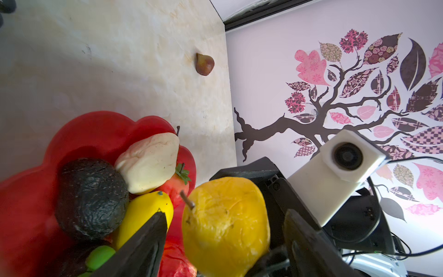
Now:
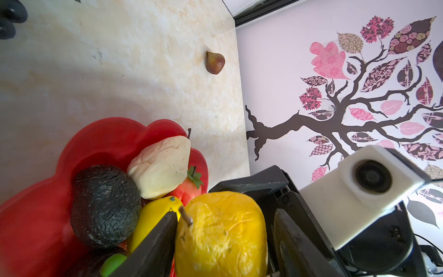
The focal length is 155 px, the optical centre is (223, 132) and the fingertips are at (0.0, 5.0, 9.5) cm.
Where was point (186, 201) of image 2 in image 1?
[173, 196]
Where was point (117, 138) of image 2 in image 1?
[105, 133]
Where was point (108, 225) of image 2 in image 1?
[95, 216]
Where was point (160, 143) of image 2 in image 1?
[148, 139]
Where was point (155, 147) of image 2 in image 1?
[144, 143]
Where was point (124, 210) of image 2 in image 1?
[111, 202]
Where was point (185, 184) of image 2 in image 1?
[173, 179]
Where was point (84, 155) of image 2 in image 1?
[71, 148]
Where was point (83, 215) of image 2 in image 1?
[69, 206]
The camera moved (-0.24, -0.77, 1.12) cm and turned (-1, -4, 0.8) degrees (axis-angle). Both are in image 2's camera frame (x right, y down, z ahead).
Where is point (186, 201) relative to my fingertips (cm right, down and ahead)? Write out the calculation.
In image 1: (173, 196)
Lens distortion: small
Without the rotation = (173, 196) rotated by (1, 4, -0.8) degrees = (186, 192)
Shift in y = 192 - 201 = -9 px, too small to triangulate
Estimated depth ≈ 23.7 cm
Right of the camera ≈ -5.7 cm
Down from the camera ≈ 9.9 cm
Offset = (right, down, depth) - fingertips = (-5.7, 9.9, 23.7) - (0.0, 5.0, 9.5) = (-5.7, 4.9, 14.2) cm
Between the fingers? no
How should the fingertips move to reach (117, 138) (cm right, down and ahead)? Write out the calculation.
In image 1: (105, 133)
Lens distortion: small
Without the rotation = (105, 133) rotated by (1, 4, -0.8) degrees = (121, 132)
Shift in y = 132 - 138 = -6 px, too small to triangulate
Estimated depth ≈ 17.2 cm
Right of the camera = (x - centre x) * depth / focal length = (117 - 223) * 17.2 / 155 = -11.8 cm
Down from the camera = (y - centre y) * depth / focal length = (138 - 132) * 17.2 / 155 = 0.7 cm
Offset = (right, down, depth) - fingertips = (-11.8, 0.7, 17.2) - (0.0, 5.0, 9.5) = (-11.8, -4.3, 7.7) cm
Between the fingers? no
